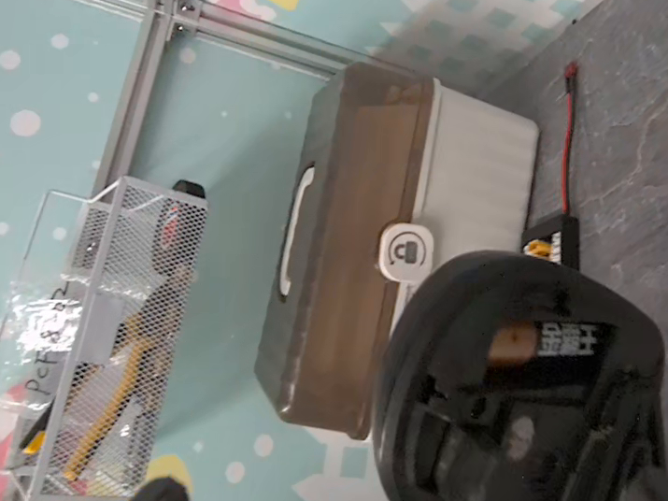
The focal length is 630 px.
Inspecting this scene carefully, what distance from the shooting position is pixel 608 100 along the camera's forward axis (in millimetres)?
535

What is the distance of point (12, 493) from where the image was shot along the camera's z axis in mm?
638

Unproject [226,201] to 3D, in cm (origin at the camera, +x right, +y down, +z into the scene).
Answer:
(-12.4, -5.9, 76.8)

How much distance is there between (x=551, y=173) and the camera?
60.3cm

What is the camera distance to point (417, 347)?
0.13m

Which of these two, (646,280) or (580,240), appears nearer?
(646,280)

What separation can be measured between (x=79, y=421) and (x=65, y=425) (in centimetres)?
1.0

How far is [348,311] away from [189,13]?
0.42m

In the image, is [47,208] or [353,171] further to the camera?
[47,208]

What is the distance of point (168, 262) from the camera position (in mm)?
595

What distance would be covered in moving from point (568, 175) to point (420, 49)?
0.990ft

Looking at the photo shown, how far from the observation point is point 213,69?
2.590 ft

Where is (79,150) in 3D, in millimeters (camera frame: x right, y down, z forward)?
(-280, -109, 733)

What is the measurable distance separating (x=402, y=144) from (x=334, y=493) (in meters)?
0.39

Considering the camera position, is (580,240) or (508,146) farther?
(508,146)

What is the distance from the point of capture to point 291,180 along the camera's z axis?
79.6 cm

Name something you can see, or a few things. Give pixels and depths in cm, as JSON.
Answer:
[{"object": "wireless mouse", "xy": [510, 365], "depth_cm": 13.9}]

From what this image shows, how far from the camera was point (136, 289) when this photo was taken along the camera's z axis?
58.0 centimetres
